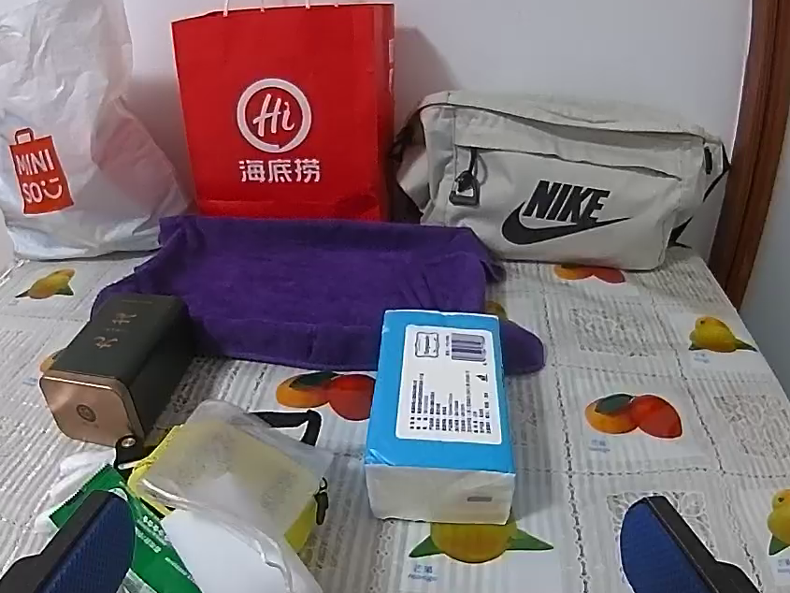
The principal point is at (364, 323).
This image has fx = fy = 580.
Report x, y, z in mm for the green packet, relative to the camera, with axes x right, y down, z forward. (-123, 143, 286)
Please provide the camera-relative position of the blue tissue pack as an (x, y, z) triple in mm, using the convention x right, y down, z forward. (33, 73, 325)
